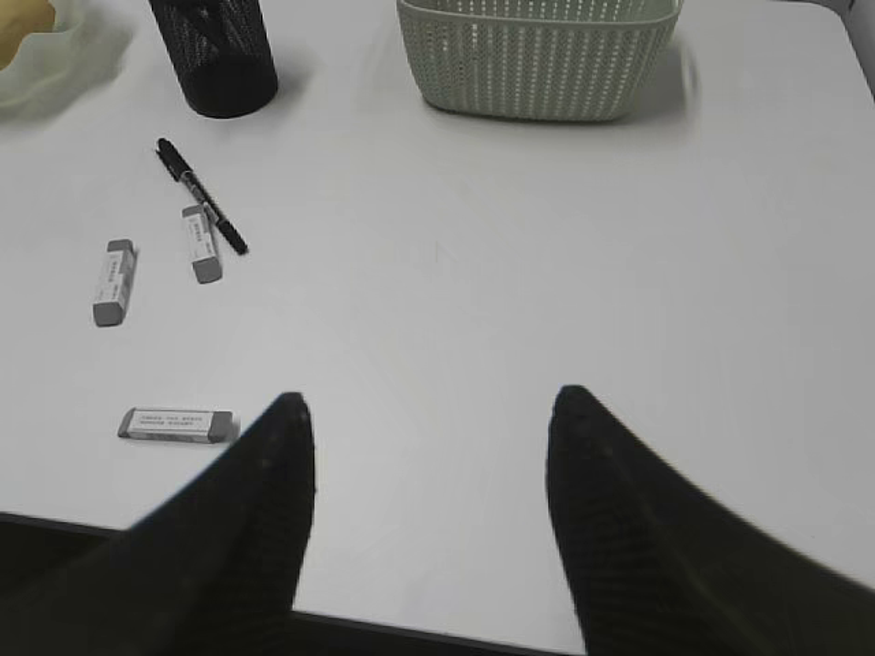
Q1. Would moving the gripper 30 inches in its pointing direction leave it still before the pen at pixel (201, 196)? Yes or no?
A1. no

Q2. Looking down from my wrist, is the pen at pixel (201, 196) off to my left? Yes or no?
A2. yes

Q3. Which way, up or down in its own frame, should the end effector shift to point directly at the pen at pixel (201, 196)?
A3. down

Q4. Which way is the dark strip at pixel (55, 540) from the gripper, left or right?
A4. left

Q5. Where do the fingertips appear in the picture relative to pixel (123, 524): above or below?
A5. above

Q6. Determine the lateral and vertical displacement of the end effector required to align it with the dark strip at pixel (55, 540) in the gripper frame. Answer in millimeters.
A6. left: 183 millimeters and down: 169 millimeters

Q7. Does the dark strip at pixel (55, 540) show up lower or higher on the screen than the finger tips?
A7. lower

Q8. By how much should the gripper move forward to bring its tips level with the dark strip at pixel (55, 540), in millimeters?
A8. roughly 159 millimeters

